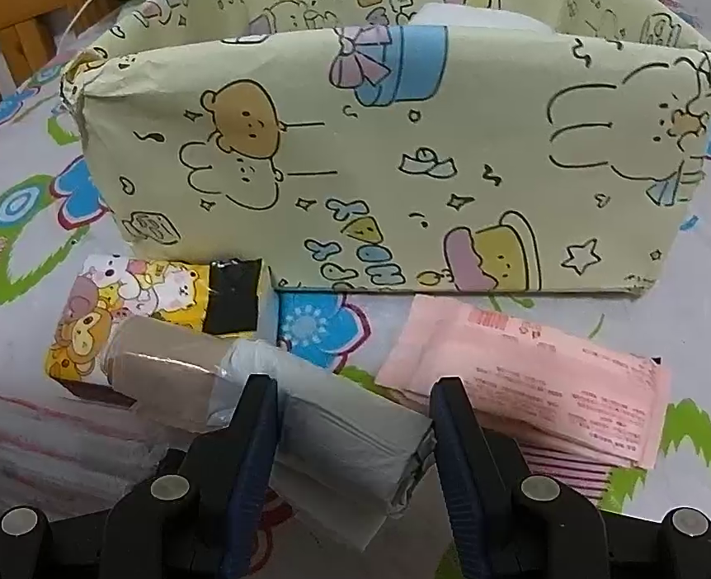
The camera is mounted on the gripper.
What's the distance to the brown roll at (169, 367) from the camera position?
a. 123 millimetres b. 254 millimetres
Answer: a
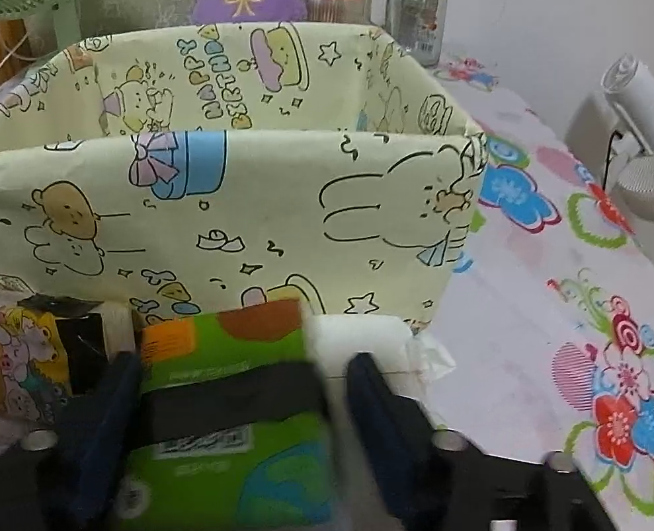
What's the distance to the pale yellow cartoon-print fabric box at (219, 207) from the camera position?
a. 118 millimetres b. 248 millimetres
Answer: a
